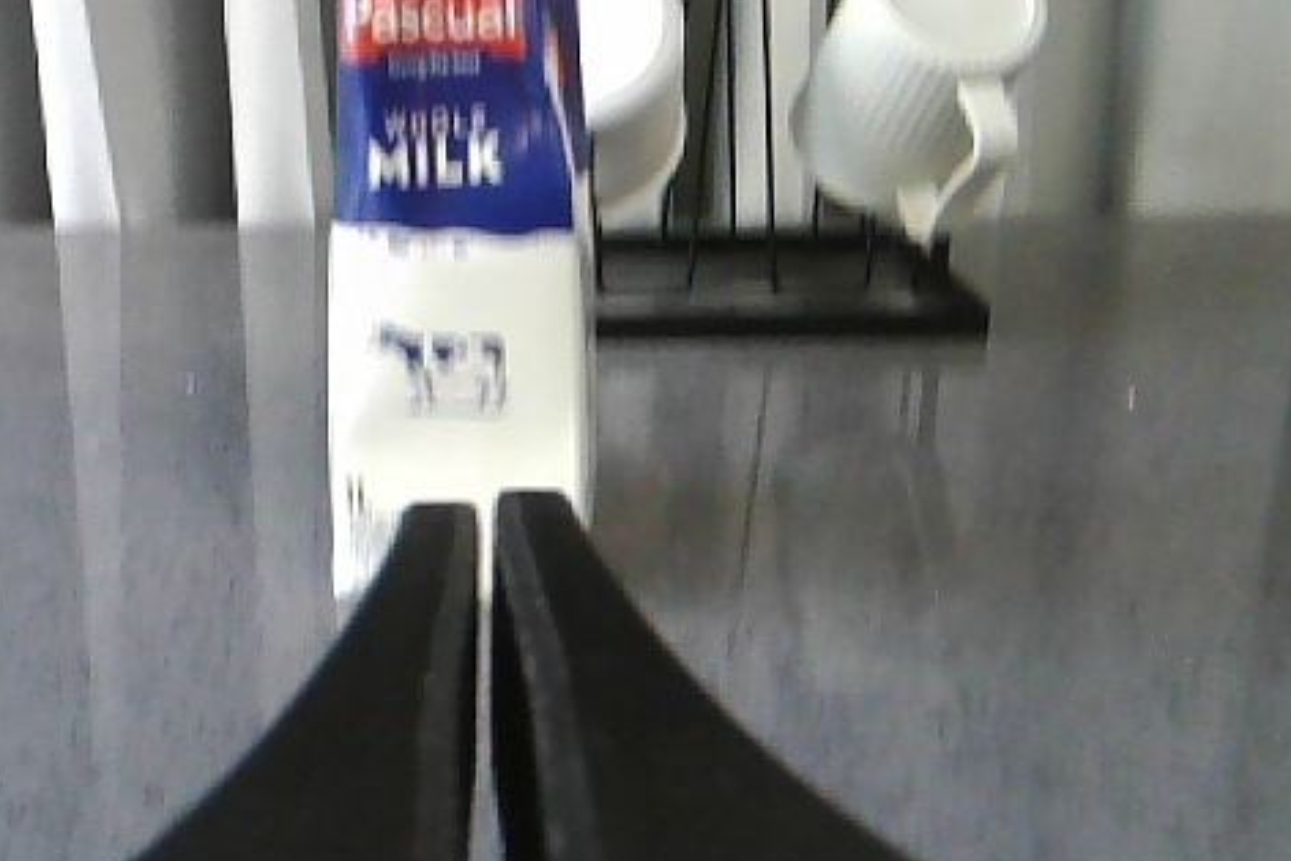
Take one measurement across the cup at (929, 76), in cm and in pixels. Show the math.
Physical size ≈ 8.6 cm
Edges: (828, 25), (1017, 120)
Size in pixels = √((1017 - 828)² + (120 - 25)²) = 212 px
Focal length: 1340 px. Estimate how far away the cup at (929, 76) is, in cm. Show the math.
Depth = focal length · physical size / size in pixels = 1340 · 8.6 / 212 = 54.4 cm
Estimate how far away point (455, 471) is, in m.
0.371
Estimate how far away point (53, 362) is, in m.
0.580
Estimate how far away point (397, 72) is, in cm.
34.5
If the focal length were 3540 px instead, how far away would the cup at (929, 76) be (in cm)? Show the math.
Depth = focal length · physical size / size in pixels = 3540 · 8.6 / 212 = 143.6 cm
